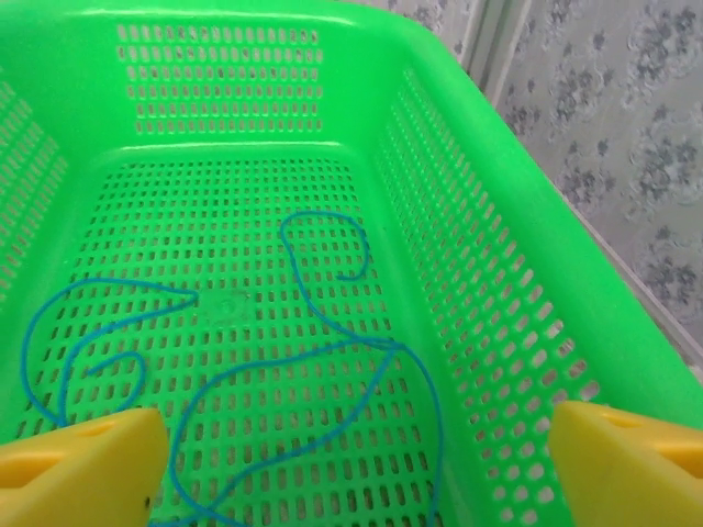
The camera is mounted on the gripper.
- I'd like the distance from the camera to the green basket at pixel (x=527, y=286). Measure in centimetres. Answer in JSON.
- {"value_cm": 15.2}
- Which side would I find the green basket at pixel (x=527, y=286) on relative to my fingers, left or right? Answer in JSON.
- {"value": "right"}
